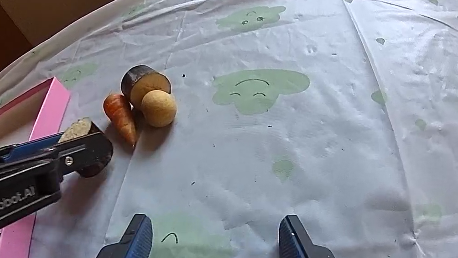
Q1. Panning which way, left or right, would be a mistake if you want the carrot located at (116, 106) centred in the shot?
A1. right

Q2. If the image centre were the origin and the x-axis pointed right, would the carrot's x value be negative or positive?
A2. negative

